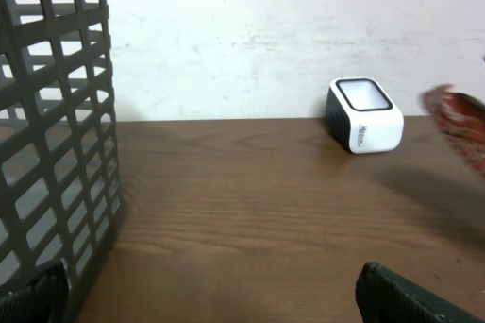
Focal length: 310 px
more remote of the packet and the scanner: scanner
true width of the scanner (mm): 119
